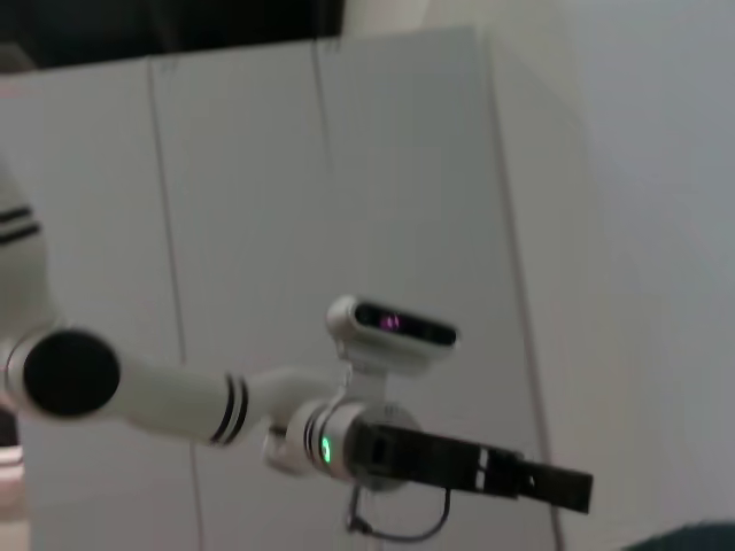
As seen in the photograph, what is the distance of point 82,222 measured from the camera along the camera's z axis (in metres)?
1.28

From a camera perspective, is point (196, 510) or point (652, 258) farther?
point (196, 510)

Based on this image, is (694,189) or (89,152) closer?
(694,189)

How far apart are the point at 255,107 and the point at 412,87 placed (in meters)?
0.30

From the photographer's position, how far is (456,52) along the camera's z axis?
1.34 meters

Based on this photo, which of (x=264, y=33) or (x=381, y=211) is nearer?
(x=381, y=211)

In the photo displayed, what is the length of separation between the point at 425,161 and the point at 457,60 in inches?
8.03

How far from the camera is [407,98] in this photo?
4.392ft

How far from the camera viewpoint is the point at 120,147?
130.0 centimetres

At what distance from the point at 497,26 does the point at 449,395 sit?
0.69 metres

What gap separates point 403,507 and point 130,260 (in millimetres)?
686

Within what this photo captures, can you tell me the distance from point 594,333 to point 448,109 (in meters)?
0.53

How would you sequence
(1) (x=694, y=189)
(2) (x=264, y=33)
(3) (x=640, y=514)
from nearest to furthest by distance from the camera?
(1) (x=694, y=189) < (3) (x=640, y=514) < (2) (x=264, y=33)

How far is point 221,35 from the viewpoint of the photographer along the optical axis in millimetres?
4067

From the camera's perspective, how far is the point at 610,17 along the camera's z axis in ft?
2.87

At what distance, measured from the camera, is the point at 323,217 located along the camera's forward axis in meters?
1.32

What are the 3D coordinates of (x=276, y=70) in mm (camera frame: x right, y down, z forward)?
(-188, -393, 1326)

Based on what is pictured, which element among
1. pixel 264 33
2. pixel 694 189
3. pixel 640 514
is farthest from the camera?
pixel 264 33

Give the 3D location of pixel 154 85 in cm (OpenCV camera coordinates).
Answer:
(-41.3, -35.9, 131.0)

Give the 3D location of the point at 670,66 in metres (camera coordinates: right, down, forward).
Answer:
(0.320, -0.230, 0.763)

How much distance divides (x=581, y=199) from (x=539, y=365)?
1.309 feet

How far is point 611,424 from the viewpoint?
107.0cm

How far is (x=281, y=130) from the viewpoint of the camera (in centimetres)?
132.5
